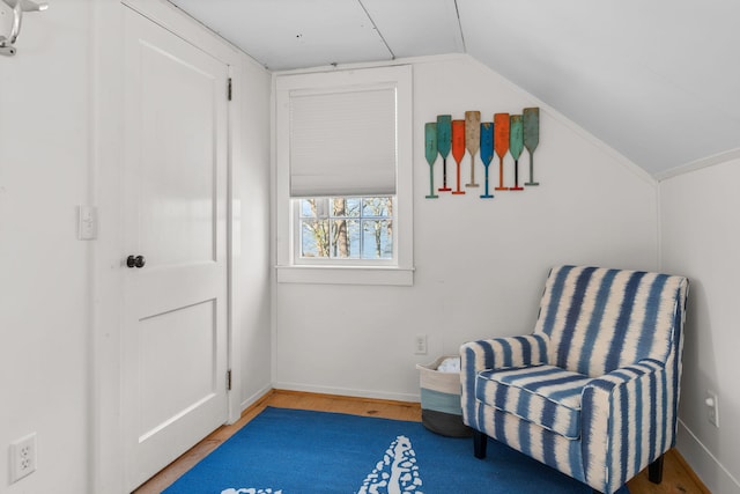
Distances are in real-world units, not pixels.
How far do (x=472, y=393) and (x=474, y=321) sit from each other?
0.74 m

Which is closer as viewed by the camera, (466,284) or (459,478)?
(459,478)

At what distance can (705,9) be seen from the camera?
1154 millimetres

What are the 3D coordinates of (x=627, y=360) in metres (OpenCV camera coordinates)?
(1.14, 0.50, 2.01)

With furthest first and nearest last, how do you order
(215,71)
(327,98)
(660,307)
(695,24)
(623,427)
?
1. (327,98)
2. (215,71)
3. (660,307)
4. (623,427)
5. (695,24)

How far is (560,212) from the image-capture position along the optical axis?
8.64 feet

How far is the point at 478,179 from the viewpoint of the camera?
2.74 m

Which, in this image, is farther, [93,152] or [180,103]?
[180,103]

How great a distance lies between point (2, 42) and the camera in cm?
135

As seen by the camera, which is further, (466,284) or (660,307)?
(466,284)

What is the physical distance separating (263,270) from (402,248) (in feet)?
3.02

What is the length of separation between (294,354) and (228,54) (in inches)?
74.1

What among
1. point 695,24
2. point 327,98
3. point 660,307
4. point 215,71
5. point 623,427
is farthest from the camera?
point 327,98

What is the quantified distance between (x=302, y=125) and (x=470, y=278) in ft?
4.83

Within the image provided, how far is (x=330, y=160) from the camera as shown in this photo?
2.96 meters

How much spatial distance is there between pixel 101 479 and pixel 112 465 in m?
0.06

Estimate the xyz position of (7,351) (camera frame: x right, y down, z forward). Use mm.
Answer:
(-1129, 324, 1418)

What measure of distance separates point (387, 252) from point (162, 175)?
1.44 meters

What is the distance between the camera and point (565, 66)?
2021mm

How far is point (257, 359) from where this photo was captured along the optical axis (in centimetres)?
290

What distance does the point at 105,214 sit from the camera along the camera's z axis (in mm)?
1759

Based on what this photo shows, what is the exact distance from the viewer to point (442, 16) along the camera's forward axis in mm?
2270

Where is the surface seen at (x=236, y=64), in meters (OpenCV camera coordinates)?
(-0.77, -1.05, 2.62)
